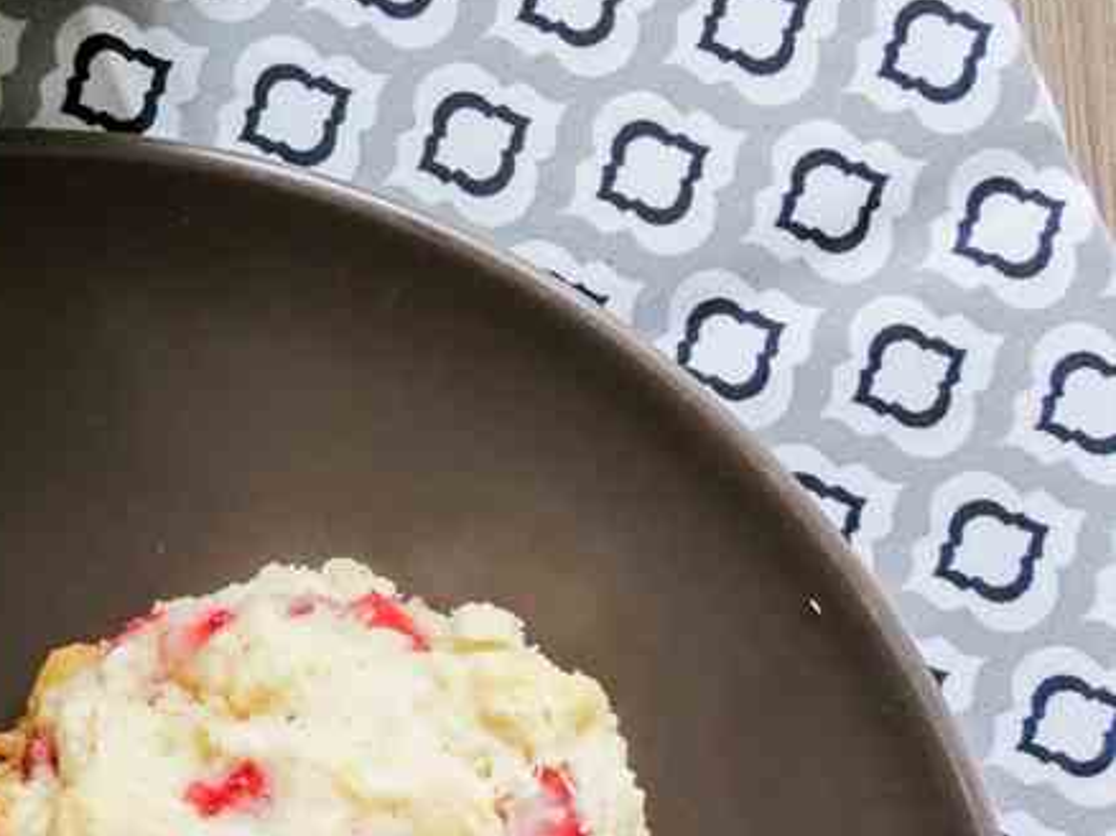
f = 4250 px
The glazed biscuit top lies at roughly 19.8 inches from the camera.
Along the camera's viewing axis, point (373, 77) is 22.2 inches out.
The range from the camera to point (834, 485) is 22.0 inches.
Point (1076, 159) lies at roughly 22.5 inches from the camera.
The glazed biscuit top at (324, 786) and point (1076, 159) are 5.7 inches apart.
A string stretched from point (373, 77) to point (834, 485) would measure 3.2 inches.
